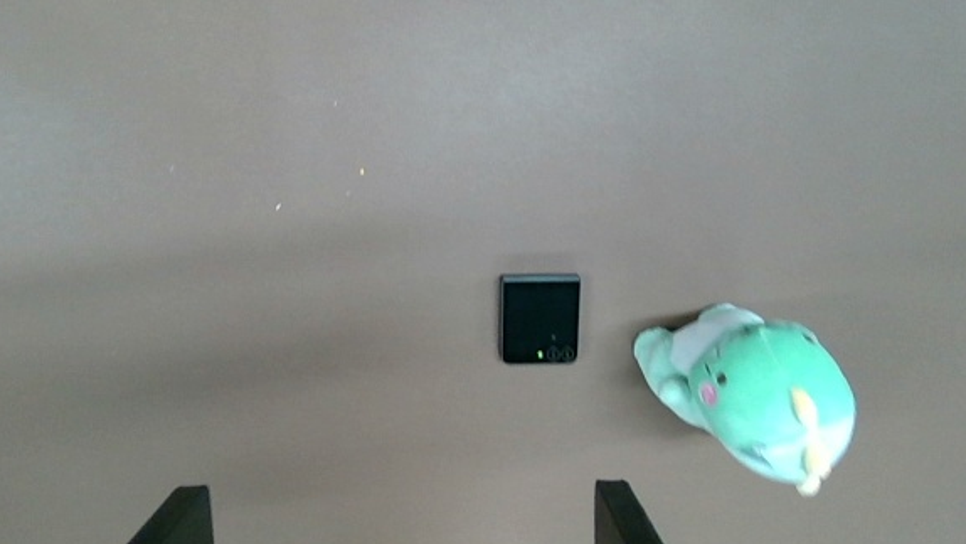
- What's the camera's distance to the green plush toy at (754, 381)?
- About 44.3 cm from the camera.
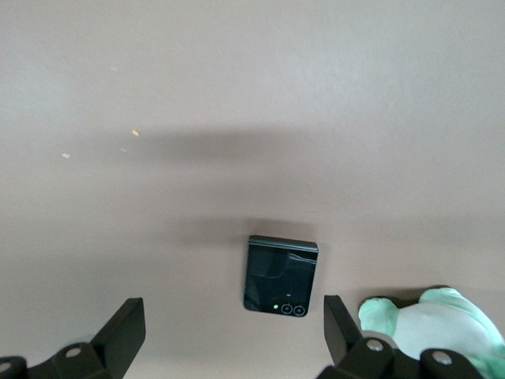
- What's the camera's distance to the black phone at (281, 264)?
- About 30.6 cm from the camera.
